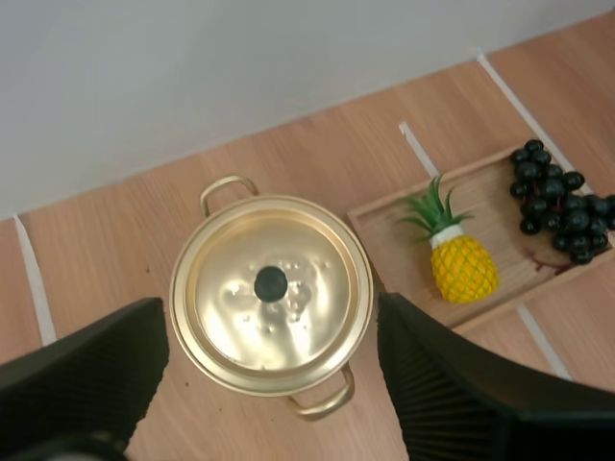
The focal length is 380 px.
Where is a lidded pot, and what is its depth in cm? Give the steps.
Location: (271, 294)
Edge pixels: (240, 391), (312, 203)
Size in the image = sqrt((312 - 240)^2 + (391 - 203)^2) = 201 px
True size: about 17.0 cm
Distance = focal length * true size / size in the image = 380 * 17.0 / 201 = 32.1 cm
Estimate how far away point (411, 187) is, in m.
0.422
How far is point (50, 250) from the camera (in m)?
0.392
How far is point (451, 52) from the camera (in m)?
0.496
